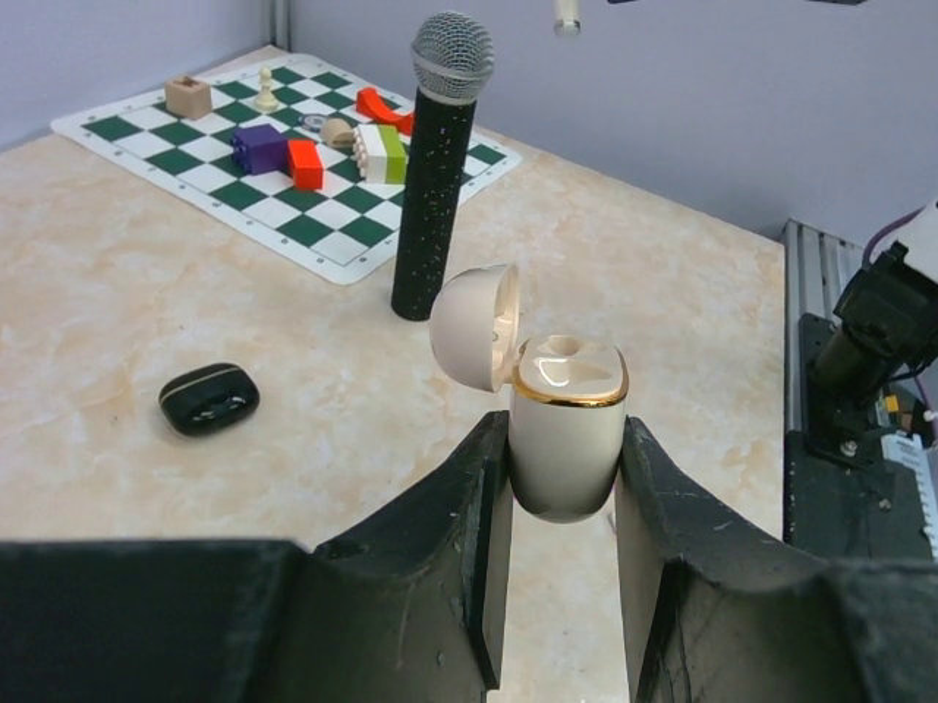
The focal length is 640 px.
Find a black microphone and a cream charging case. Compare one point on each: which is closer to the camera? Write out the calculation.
Black microphone: at (453, 51), depth ≈ 37.6 cm
Cream charging case: at (566, 374), depth ≈ 11.7 cm
Depths: 11.7 < 37.6
Closer: cream charging case
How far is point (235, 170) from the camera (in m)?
0.596
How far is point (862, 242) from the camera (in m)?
0.823
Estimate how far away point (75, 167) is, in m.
0.540
